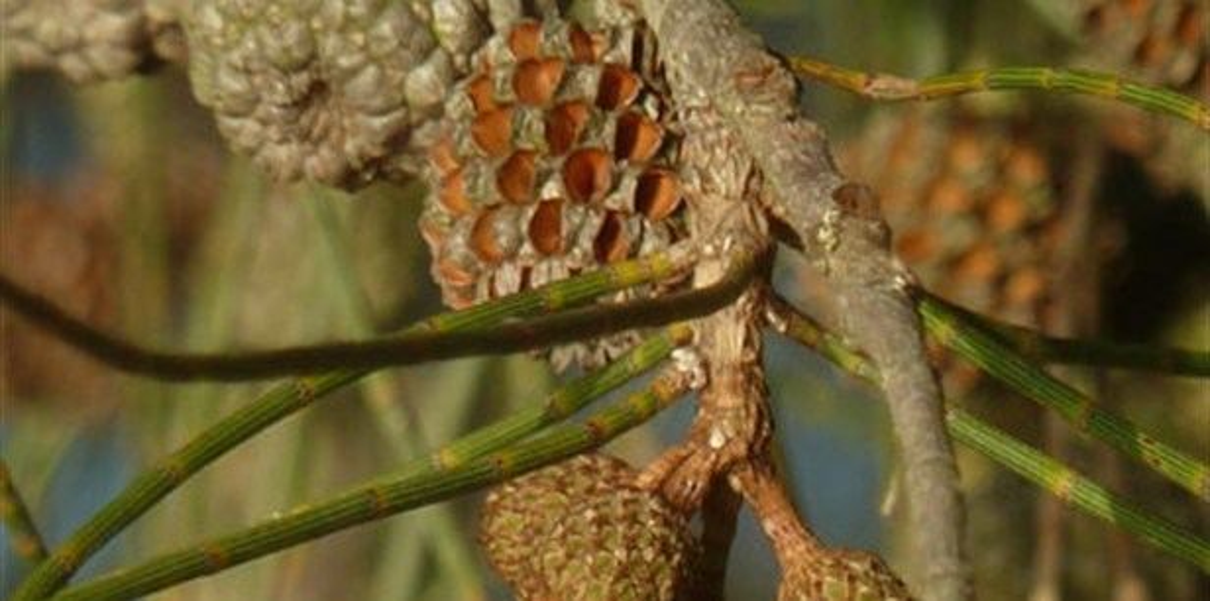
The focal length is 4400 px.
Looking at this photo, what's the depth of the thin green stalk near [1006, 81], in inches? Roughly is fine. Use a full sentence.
The distance between the lens and the thin green stalk near [1006, 81] is 11in.

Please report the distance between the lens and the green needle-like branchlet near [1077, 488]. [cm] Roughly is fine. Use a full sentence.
Seen from the camera, the green needle-like branchlet near [1077, 488] lies at a depth of 26cm.

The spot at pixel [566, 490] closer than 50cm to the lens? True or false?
True.

